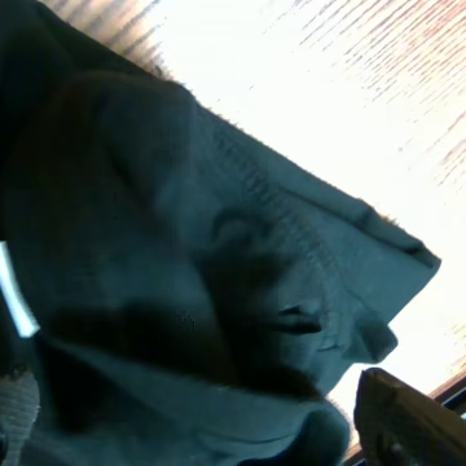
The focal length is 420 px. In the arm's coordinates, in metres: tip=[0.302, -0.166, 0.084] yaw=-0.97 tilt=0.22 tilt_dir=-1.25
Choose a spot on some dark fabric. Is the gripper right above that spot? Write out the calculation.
Dark fabric: pixel (219, 280)
Where the gripper would land: (178, 326)
Error right in the image ≈ 0.023 m
Error up in the image ≈ -0.017 m (measured parallel to the ground, though from here the point appears above the landing spot)
Image right, in the arm's axes = (cos(yaw), sin(yaw)) = (cos(-0.97), sin(-0.97)) = (0.565, -0.825)
Image up, in the arm's axes = (-sin(yaw), cos(yaw)) = (0.825, 0.565)
Move = error right × image right + error up × image up = 0.023 × (0.565, -0.825) + (-0.017) × (0.825, 0.565) = (-0.001, -0.029) m
Target = tip + move = (0.302, -0.166) + (-0.001, -0.029) = (0.301, -0.195) m
Length of the move = √((-0.001)² + (-0.029)²) = 0.029 m
Lined up (within 0.02 m)? 0.029 ≥ 0.02, so no
